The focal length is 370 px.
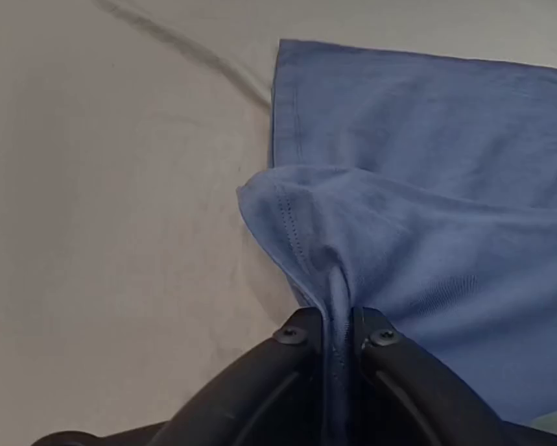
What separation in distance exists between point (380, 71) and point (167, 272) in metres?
0.27

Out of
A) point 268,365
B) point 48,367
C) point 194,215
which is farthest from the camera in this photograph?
point 194,215

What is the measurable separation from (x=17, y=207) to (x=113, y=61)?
0.680 ft

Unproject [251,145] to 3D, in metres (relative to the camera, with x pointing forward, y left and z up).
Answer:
(0.289, 0.022, 0.061)

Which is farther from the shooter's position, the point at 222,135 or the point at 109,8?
the point at 109,8

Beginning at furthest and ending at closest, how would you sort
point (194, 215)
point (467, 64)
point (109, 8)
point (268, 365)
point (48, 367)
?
point (109, 8)
point (467, 64)
point (194, 215)
point (48, 367)
point (268, 365)

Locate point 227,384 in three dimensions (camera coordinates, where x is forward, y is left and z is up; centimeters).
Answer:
(7.8, 1.2, -3.6)

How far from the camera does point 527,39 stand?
0.42m

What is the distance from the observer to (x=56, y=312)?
211 millimetres

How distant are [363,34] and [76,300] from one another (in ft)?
1.35

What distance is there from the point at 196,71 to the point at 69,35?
0.24m

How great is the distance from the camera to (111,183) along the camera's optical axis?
0.27m

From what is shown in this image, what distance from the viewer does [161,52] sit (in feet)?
1.24

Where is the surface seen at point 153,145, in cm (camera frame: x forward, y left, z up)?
(29.1, 10.5, 6.1)

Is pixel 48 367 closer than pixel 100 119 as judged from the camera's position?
Yes

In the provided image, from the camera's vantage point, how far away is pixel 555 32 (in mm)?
454

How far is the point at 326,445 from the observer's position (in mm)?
95

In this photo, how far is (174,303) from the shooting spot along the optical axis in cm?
21.7

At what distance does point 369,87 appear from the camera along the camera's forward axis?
1.018ft

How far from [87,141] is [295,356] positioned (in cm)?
28.9

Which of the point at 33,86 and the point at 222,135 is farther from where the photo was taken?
the point at 33,86

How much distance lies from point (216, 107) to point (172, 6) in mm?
270

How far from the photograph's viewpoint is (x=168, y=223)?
248mm
